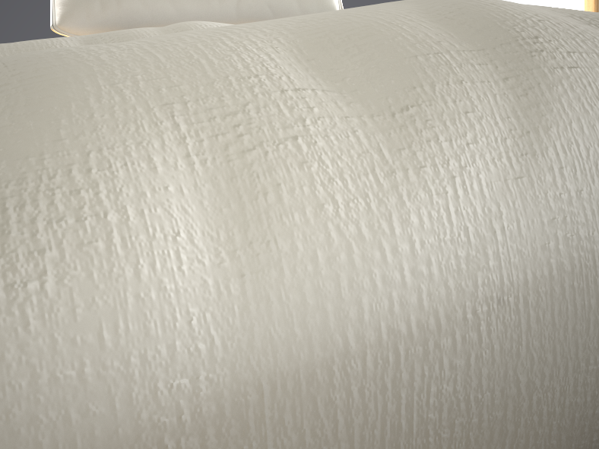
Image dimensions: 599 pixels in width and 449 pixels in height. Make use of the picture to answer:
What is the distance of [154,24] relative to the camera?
1262mm

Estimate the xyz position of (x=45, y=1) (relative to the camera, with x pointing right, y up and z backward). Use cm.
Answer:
(-85, 74, -217)

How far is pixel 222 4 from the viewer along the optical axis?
126cm

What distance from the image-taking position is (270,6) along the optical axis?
1279mm

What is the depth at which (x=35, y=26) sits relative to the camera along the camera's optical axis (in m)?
2.16

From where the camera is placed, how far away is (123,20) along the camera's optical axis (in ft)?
4.07

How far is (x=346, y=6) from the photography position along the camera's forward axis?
2909 mm

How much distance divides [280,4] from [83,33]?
381 mm

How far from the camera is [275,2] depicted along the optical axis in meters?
1.28

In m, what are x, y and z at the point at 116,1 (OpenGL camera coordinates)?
(-0.34, 0.42, -1.22)

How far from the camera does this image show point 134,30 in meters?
0.27

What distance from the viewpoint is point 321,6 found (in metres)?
1.30

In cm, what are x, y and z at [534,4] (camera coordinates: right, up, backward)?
(126, 119, -365)
